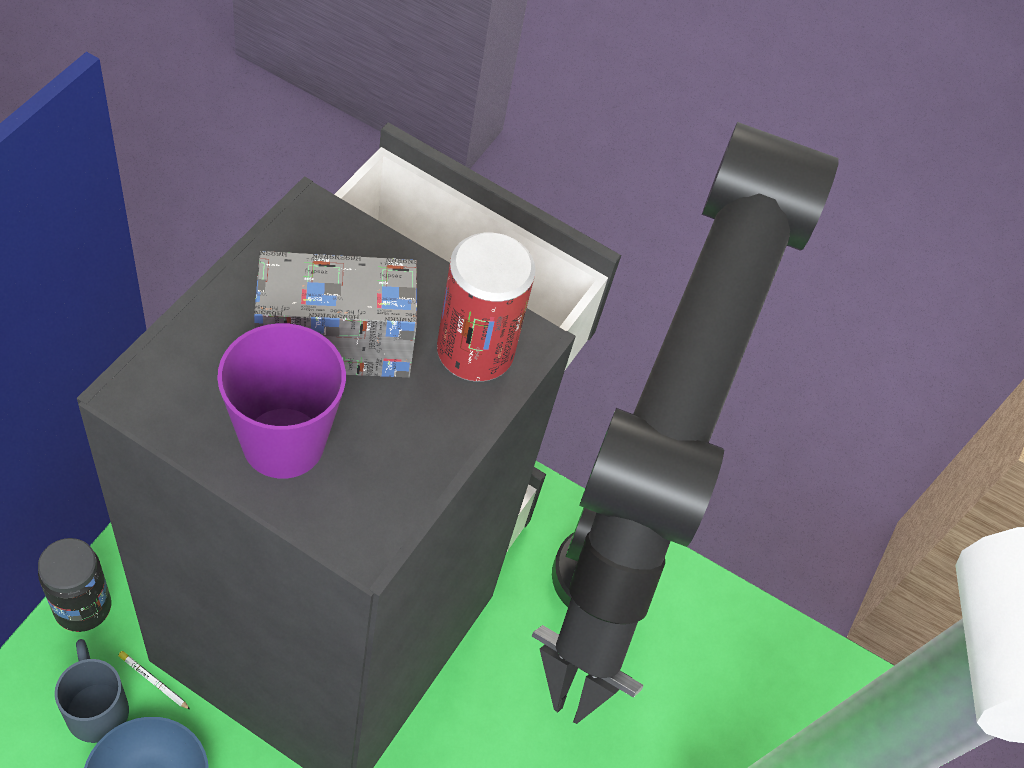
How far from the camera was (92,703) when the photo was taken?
143.6cm

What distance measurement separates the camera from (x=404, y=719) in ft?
4.792

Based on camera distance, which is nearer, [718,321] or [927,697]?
[927,697]

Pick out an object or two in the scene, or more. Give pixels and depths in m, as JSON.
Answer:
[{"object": "cup", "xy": [282, 394], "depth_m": 1.007}, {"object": "can", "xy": [484, 305], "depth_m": 0.970}]

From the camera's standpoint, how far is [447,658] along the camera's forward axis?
1.511 m

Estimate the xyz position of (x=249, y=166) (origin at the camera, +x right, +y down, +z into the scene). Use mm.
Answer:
(-603, -500, 2935)

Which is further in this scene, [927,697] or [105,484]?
[105,484]

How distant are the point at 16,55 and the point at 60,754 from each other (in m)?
2.110

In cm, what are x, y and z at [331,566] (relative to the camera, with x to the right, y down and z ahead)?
(-13.5, 13.7, 95.8)

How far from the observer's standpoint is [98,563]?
4.650 ft

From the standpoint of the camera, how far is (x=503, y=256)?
3.228 feet

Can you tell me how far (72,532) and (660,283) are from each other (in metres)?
1.404

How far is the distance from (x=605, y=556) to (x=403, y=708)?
0.445 m

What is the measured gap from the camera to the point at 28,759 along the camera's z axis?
4.588 feet

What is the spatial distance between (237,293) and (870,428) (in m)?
1.991

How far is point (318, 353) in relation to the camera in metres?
0.961

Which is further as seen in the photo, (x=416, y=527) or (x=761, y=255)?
(x=761, y=255)

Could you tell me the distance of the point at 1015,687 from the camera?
2.677 ft
